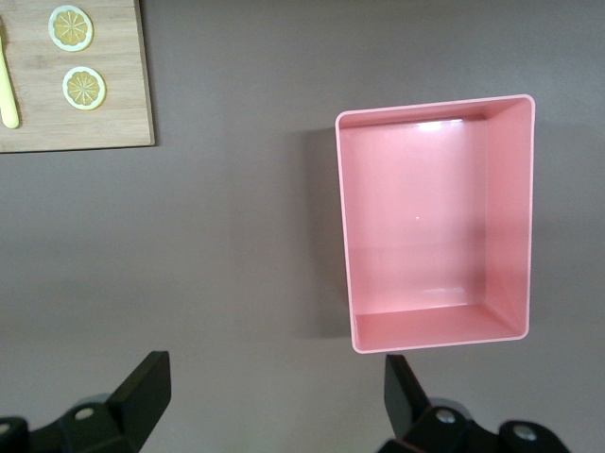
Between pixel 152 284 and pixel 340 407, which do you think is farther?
pixel 340 407

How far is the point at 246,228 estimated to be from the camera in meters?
0.572

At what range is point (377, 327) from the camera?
555mm

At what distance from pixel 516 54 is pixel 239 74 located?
39.8 centimetres

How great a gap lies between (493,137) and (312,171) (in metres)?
0.268

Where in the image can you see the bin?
(349,237)

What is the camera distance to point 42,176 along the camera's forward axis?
55.7 centimetres

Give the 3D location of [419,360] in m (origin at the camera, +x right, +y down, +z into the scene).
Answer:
(0.193, 0.225, 0.614)

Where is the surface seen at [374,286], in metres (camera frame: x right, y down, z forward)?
(0.113, 0.094, 0.590)

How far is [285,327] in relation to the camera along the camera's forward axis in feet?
1.981

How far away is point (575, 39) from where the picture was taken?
0.514m

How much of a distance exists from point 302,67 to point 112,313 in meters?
0.494

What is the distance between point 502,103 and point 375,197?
20.8 cm

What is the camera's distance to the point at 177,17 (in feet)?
1.683

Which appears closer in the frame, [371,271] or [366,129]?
[366,129]

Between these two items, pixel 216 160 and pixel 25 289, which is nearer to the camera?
pixel 216 160

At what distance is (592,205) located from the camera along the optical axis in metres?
0.560

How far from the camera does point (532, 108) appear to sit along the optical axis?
17.24 inches
